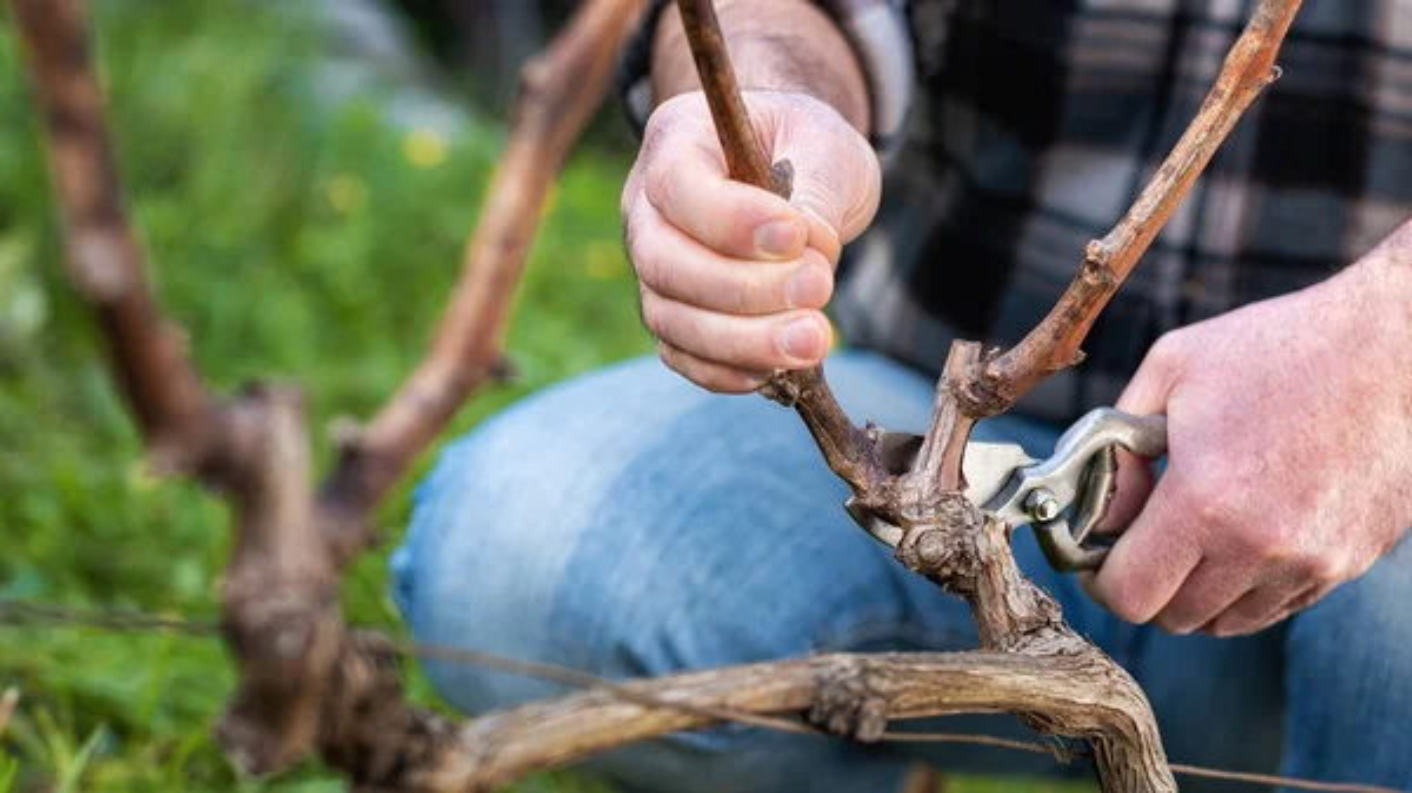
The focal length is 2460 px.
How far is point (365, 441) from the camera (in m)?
0.62
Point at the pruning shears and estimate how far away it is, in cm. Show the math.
Location: (1041, 483)
Edges: (846, 504), (1166, 452)
Size in pixels = sqrt((1166 - 846)^2 + (504 - 452)^2) = 324 px
Physical size: about 10.5 cm
Depth = focal length * physical size / size in pixels = 2460 * 10.5 / 324 = 79.7 cm
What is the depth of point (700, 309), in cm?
75.5
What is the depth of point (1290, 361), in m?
0.80
